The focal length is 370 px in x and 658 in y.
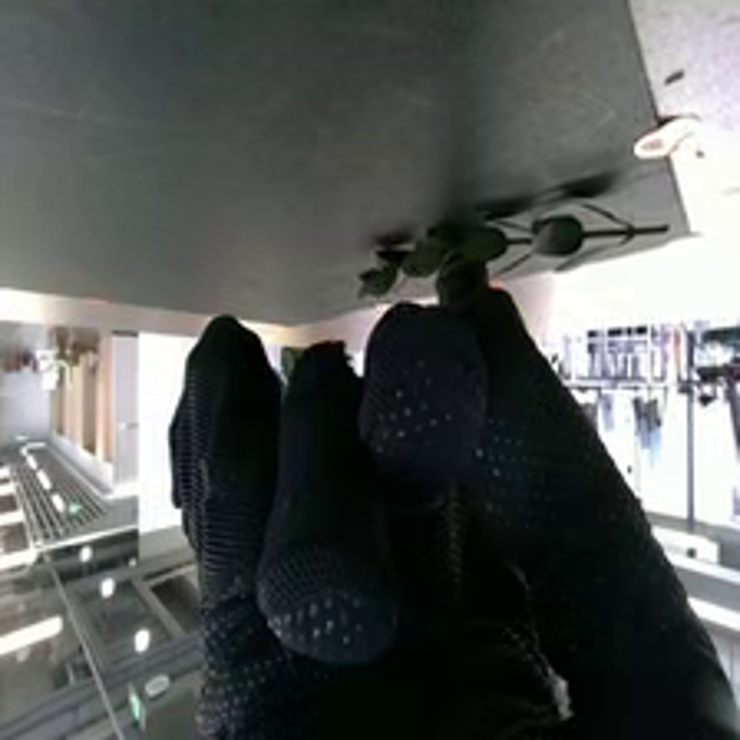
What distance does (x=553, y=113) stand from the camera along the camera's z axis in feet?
0.264

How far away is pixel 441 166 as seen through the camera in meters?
0.099

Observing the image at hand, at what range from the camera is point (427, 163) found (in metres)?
0.099

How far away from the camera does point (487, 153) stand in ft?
0.306

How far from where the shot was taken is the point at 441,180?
0.105 metres

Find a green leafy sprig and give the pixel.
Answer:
(559, 236)

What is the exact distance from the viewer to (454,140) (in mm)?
90
